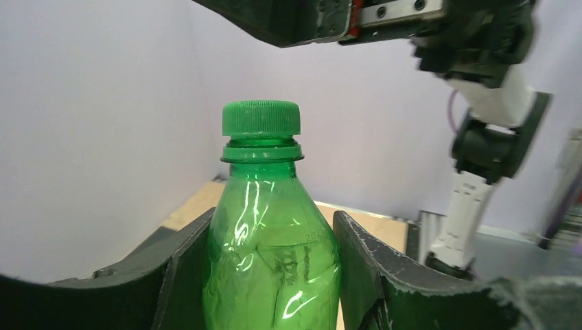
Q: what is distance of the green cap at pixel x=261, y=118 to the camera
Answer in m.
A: approximately 0.104 meters
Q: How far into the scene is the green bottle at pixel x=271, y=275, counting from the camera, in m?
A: approximately 0.098 meters
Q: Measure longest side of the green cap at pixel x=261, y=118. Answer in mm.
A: approximately 29 millimeters
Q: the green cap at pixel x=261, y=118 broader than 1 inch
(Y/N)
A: N
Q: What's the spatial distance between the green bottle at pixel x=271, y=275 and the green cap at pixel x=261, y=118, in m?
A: approximately 0.053 meters
